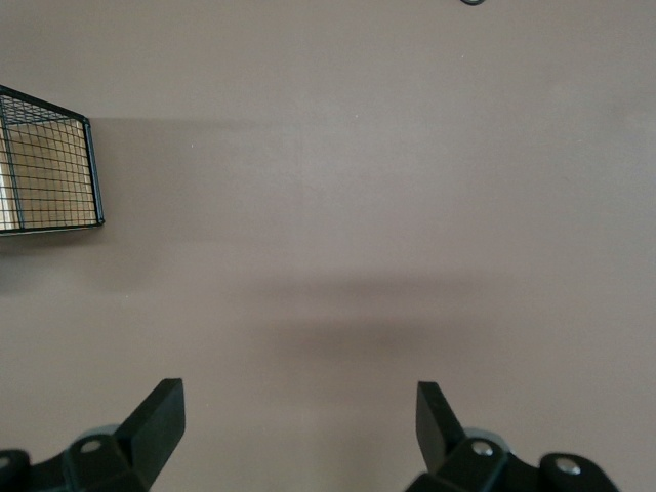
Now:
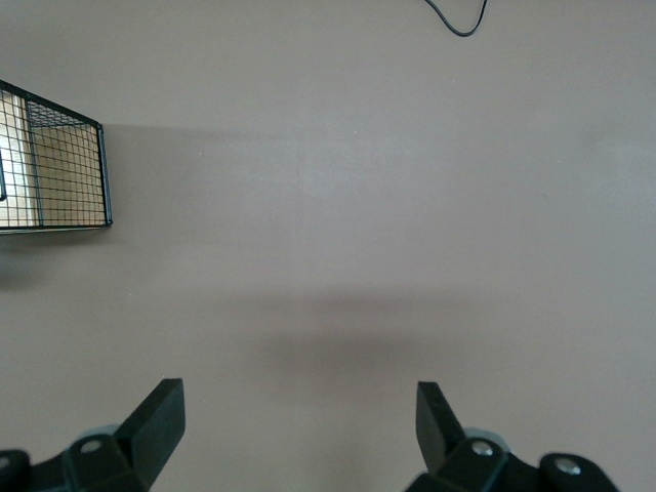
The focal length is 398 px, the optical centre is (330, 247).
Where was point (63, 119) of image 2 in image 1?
[44, 114]
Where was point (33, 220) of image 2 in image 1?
[12, 223]
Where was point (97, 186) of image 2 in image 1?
[86, 183]
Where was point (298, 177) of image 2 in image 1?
[297, 167]
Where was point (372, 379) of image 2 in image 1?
[382, 380]
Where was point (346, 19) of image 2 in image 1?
out of view
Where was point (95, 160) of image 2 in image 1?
[83, 156]
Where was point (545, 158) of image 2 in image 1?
[567, 137]
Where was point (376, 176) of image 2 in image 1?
[381, 164]
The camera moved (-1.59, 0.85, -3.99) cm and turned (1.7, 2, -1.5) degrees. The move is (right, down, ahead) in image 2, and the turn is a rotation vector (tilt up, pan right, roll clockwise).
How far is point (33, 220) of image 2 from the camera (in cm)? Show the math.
In image 1: (12, 223)
Lens distortion: small
Corrected for the turn = (12, 223) rotated by (-1.7, -2, 1.5) degrees = (-10, 226)
Shift in x = -10 − 33 = -43 px
Pixels from centre = -10 − 330 = -340 px
Depth = (focal length × move right − pixels from centre × move ahead) ÷ shift = (398 × (-1.59) − (-340) × (-3.99)) ÷ (-43) = (-632.82 − 1356.6) ÷ (-43) = -1989.42 ÷ (-43) = 46.3 cm
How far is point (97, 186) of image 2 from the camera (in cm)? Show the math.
In image 1: (86, 183)
Lens distortion: small
Corrected for the turn = (86, 183) rotated by (-1.7, -2, 1.5) degrees = (69, 187)
Shift in x = 69 − 97 = -28 px
Pixels from centre = 69 − 330 = -261 px
Depth = (focal length × move right − pixels from centre × move ahead) ÷ shift = (398 × (-1.59) − (-261) × (-3.99)) ÷ (-28) = (-632.82 − 1041.39) ÷ (-28) = -1674.21 ÷ (-28) = 59.8 cm
